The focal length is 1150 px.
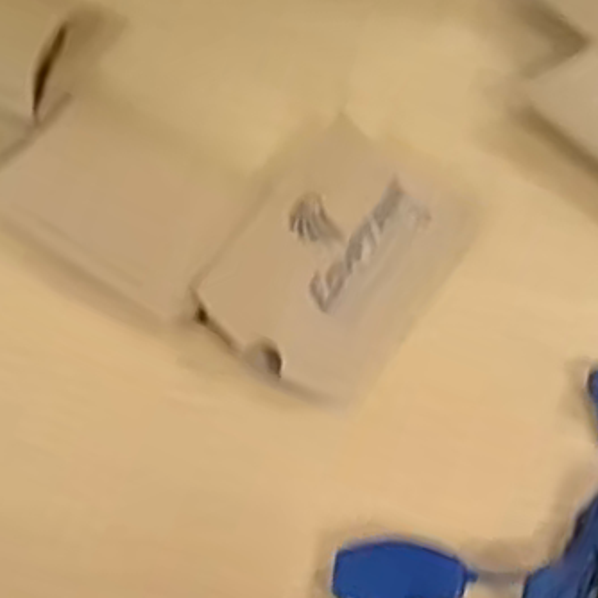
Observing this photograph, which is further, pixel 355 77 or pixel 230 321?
pixel 355 77

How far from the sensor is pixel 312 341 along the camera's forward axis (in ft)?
1.121

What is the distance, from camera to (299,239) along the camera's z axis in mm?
353

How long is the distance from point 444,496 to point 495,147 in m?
0.120

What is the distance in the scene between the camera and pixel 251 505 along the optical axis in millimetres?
322

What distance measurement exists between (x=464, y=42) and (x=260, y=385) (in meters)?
0.144

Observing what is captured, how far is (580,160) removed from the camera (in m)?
0.381

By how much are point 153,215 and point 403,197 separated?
78 millimetres

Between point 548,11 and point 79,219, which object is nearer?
point 79,219

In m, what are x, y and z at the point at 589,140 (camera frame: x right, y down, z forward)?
(0.094, -0.051, 0.382)

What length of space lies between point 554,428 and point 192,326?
11.1 centimetres

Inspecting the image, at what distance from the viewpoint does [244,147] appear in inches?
14.70

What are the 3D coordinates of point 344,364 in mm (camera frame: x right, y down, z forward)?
(13, 20, 341)

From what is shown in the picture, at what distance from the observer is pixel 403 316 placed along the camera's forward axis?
1.147ft

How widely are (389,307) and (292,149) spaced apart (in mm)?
62

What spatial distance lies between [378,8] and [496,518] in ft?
0.602

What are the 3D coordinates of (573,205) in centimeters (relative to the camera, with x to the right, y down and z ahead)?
(8.7, -2.9, 37.5)

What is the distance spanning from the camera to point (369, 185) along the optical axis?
36.4 centimetres

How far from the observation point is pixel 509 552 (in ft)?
1.043

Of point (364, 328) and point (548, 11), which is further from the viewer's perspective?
point (548, 11)

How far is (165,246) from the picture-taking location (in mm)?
354
